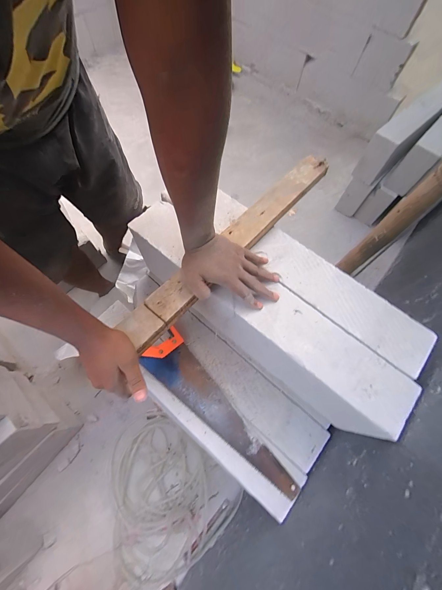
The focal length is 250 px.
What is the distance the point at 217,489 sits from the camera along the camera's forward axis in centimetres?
81.7

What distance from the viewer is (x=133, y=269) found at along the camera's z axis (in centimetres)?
77.3

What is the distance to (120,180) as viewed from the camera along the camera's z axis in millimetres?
579

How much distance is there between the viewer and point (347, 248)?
1.372 meters

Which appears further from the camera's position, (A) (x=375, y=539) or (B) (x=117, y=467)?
(B) (x=117, y=467)

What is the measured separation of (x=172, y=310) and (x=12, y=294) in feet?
0.669

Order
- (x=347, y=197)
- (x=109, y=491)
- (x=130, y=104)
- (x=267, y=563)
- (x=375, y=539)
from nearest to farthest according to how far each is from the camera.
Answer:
(x=375, y=539) → (x=267, y=563) → (x=109, y=491) → (x=347, y=197) → (x=130, y=104)

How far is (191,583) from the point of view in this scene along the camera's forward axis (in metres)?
0.655

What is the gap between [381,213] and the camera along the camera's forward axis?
3.950ft

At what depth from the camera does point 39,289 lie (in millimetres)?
326

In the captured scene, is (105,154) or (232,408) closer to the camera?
(105,154)

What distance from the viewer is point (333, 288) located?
46.9cm

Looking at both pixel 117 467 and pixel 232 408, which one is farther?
pixel 117 467

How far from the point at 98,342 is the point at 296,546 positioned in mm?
446

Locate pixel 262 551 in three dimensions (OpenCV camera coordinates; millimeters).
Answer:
(79, 486, 478)

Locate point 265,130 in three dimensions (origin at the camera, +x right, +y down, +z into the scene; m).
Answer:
(0.306, -1.136, 1.745)

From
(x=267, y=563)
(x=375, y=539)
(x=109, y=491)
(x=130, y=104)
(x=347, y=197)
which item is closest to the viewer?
(x=375, y=539)

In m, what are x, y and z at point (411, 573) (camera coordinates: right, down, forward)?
(0.183, 0.268, 0.243)

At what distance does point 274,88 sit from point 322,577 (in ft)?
7.250

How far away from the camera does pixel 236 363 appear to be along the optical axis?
1.982 ft

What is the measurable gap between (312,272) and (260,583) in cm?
53.8

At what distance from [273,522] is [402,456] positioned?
1.068ft

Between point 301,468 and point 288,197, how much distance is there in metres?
0.553
